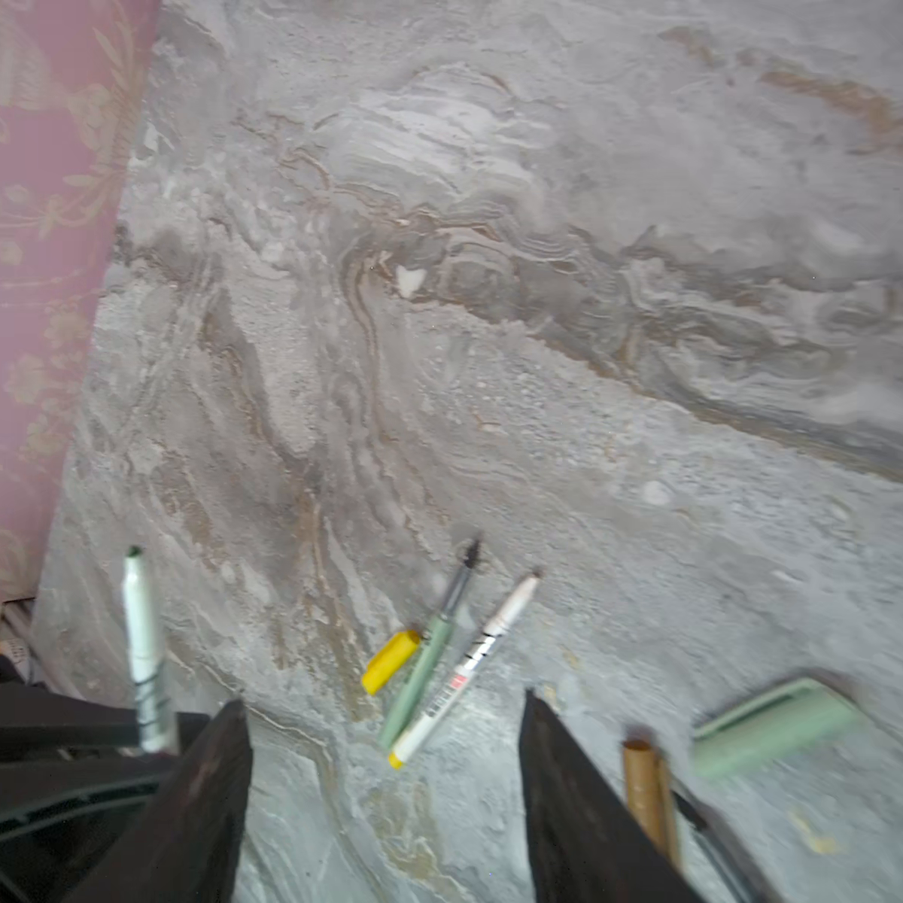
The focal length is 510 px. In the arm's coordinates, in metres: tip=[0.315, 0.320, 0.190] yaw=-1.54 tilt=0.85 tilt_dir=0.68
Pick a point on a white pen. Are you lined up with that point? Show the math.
White pen: at (466, 664)
Where the gripper would land, going straight down: (586, 613)
Error right in the picture ≈ -0.058 m
Error up in the picture ≈ -0.026 m
Picture right, in the arm's axes = (cos(yaw), sin(yaw)) = (cos(-1.54), sin(-1.54)) = (0.031, -1.000)
Picture up, in the arm's axes = (-sin(yaw), cos(yaw)) = (1.000, 0.031)
Move = error right · picture right + error up · picture up = -0.058 · (0.031, -1.000) + (-0.026) · (1.000, 0.031) = (-0.028, 0.057) m
New position = tip + move = (0.315, 0.320) + (-0.028, 0.057) = (0.287, 0.377) m
Distance to move = √((-0.028)² + 0.057²) = 0.064 m
Lined up (within 0.02 m)? 0.064 ≥ 0.02, so no
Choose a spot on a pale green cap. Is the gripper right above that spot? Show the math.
Pale green cap: at (771, 734)
Where the gripper would land, going straight down: (586, 613)
Error right in the picture ≈ 0.065 m
Error up in the picture ≈ -0.035 m
Picture right, in the arm's axes = (cos(yaw), sin(yaw)) = (cos(-1.54), sin(-1.54)) = (0.031, -1.000)
Picture up, in the arm's axes = (-sin(yaw), cos(yaw)) = (1.000, 0.031)
Move = error right · picture right + error up · picture up = 0.065 · (0.031, -1.000) + (-0.035) · (1.000, 0.031) = (-0.033, -0.066) m
New position = tip + move = (0.315, 0.320) + (-0.033, -0.066) = (0.282, 0.254) m
Distance to move = √((-0.033)² + (-0.066)²) = 0.074 m
Lined up (within 0.02 m)? 0.074 ≥ 0.02, so no
